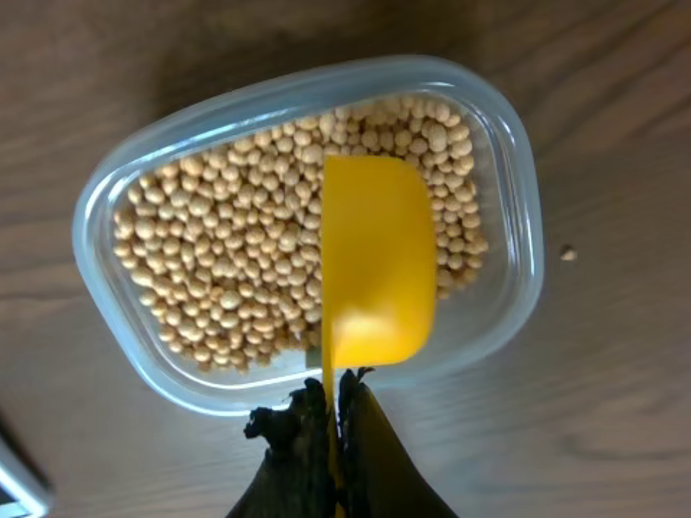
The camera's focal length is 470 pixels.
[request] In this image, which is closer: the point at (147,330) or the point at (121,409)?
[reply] The point at (147,330) is nearer.
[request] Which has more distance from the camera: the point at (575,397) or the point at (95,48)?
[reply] The point at (575,397) is more distant.
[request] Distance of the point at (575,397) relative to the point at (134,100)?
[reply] Close to 0.297 m.
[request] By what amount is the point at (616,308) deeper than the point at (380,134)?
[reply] 0.083 m behind.
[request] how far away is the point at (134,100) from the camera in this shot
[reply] Maybe 0.205 m.
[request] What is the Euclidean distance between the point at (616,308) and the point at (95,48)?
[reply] It's about 0.294 m.
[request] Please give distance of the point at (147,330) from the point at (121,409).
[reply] Estimated: 0.131 m.
